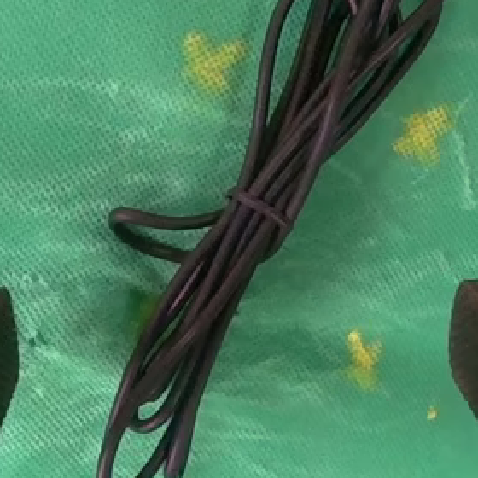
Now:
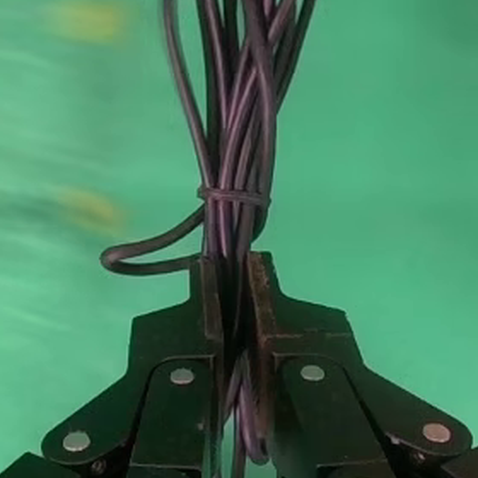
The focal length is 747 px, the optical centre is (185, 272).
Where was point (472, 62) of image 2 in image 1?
out of view
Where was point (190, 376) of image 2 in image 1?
on the gripper
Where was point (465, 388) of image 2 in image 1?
out of view
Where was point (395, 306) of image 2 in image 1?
out of view
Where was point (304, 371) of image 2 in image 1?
on the gripper
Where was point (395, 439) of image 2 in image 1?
on the gripper
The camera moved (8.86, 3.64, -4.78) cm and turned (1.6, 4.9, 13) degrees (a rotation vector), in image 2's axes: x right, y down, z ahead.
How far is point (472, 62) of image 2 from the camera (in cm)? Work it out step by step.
Match in image 1: out of view, so can't triangulate
Depth ≈ 28.6 cm
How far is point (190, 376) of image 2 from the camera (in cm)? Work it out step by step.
Match in image 1: it moves with the camera, so can't triangulate
Depth ≈ 11.5 cm
